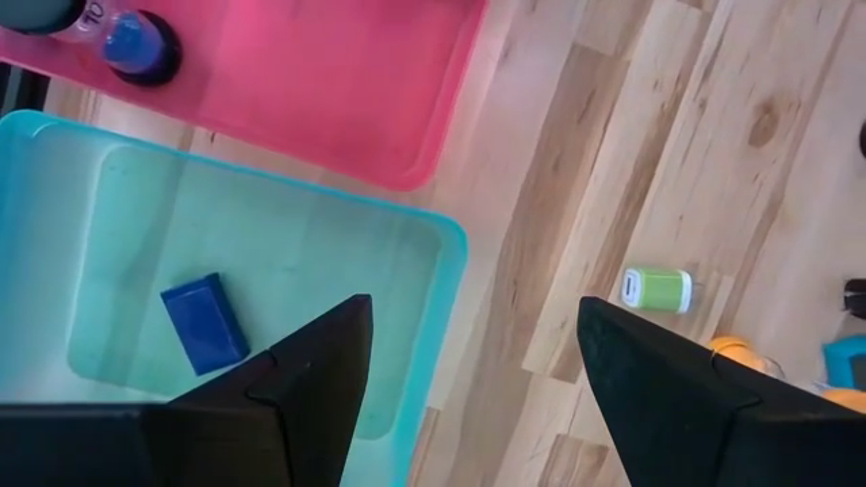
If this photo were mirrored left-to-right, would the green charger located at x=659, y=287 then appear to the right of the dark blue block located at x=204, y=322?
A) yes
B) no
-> B
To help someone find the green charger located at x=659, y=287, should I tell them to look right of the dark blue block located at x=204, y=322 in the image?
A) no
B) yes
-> B
